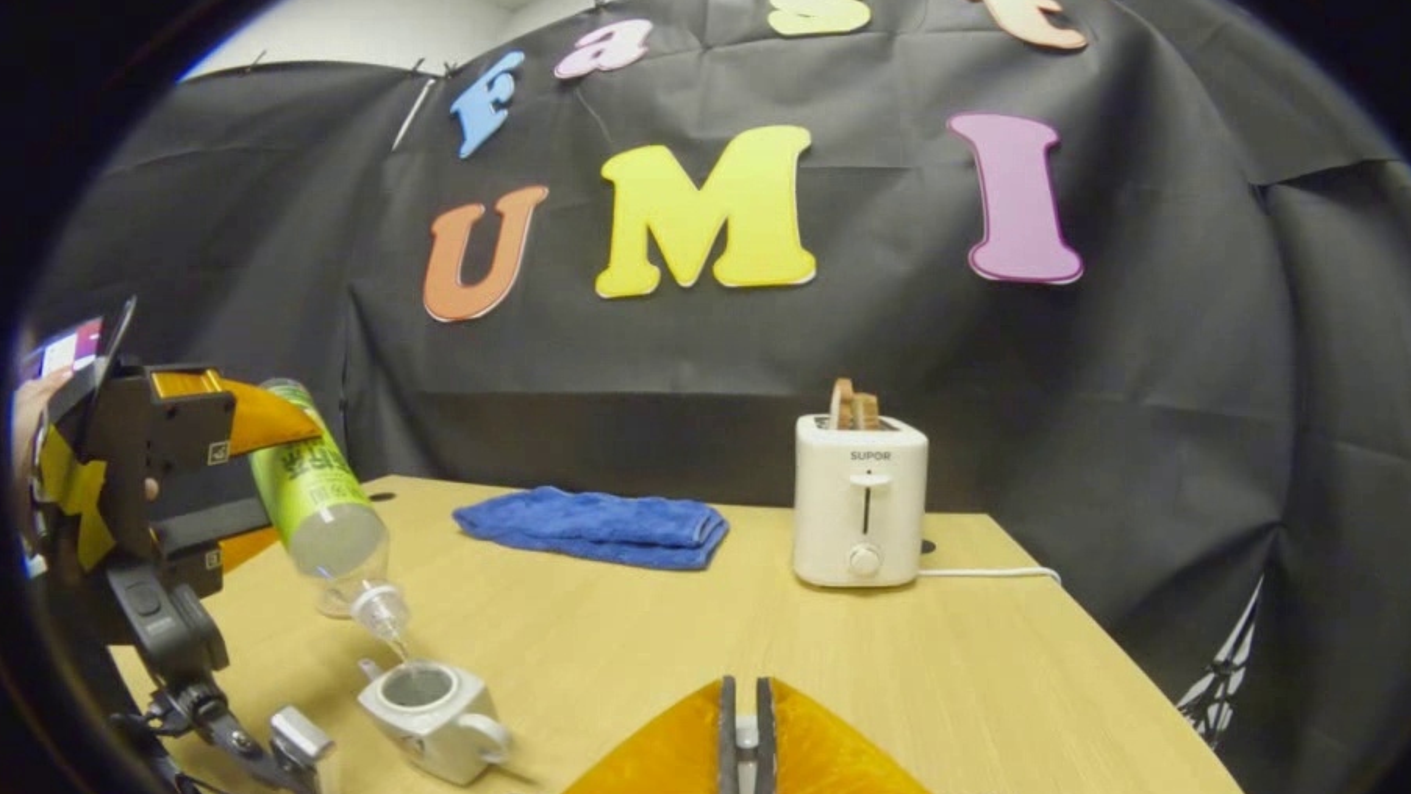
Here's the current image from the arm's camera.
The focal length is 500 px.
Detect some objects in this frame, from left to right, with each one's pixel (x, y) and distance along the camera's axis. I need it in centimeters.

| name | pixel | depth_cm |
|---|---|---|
| white mug | [442, 716] | 17.3 |
| orange letter U | [447, 297] | 82.3 |
| blue towel | [644, 532] | 55.6 |
| yellow letter M | [750, 189] | 63.9 |
| white toaster | [860, 499] | 44.7 |

